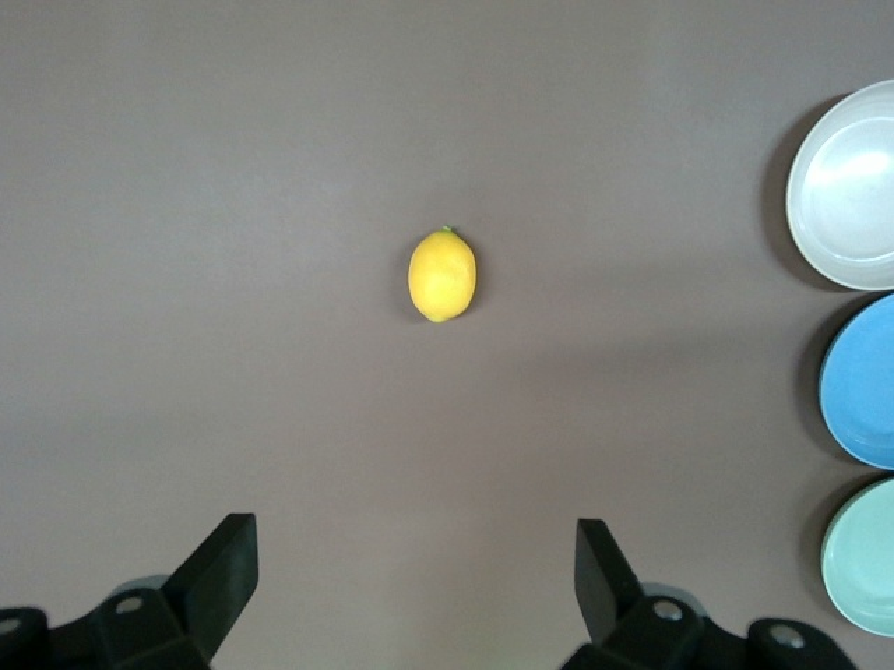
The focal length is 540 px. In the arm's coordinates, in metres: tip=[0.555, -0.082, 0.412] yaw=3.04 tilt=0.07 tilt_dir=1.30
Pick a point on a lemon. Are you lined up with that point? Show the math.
Lemon: at (442, 264)
Spot straight below the gripper: (445, 343)
Gap right in the image: about 0.000 m
Gap up in the image: about 0.079 m
Image right, in the arm's axes = (cos(yaw), sin(yaw)) = (cos(3.04), sin(3.04)) = (-0.995, 0.101)
Image up, in the arm's axes = (-sin(yaw), cos(yaw)) = (-0.101, -0.995)
Move = gap right * image right + gap up * image up = 0.000 * (-0.995, 0.101) + 0.079 * (-0.101, -0.995) = (-0.008, -0.079) m
Target = tip + move = (0.555, -0.082) + (-0.008, -0.079) = (0.547, -0.161) m
Length of the move = sqrt((-0.008)^2 + (-0.079)^2) = 0.079 m
Lined up (within 0.02 m)? 0.079 >= 0.02, so no
